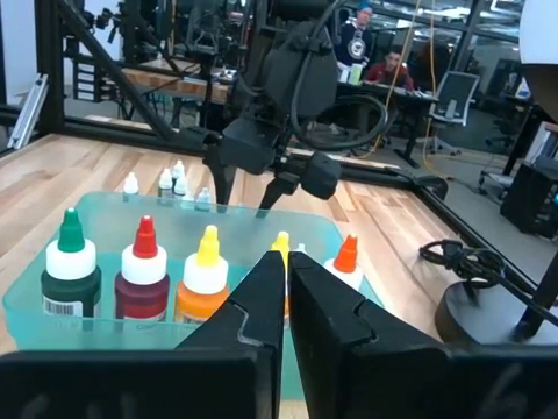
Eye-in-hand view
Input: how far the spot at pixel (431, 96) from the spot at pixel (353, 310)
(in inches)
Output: 189.3 inches
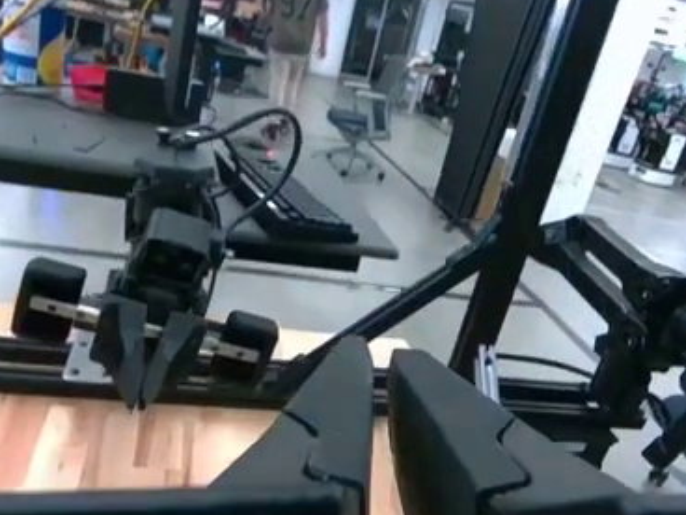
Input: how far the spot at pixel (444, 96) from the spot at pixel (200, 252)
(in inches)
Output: 166.6 inches
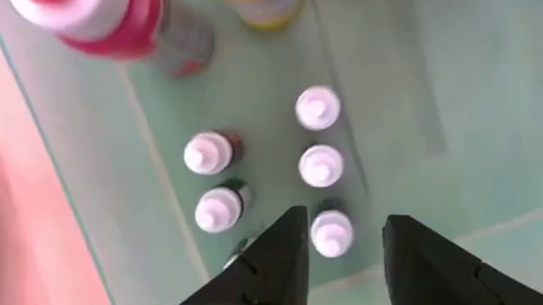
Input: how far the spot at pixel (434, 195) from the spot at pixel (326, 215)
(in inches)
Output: 2.4 inches
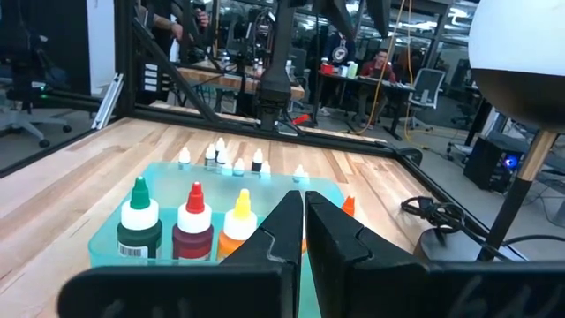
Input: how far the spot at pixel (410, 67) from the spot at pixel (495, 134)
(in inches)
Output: 59.8 inches
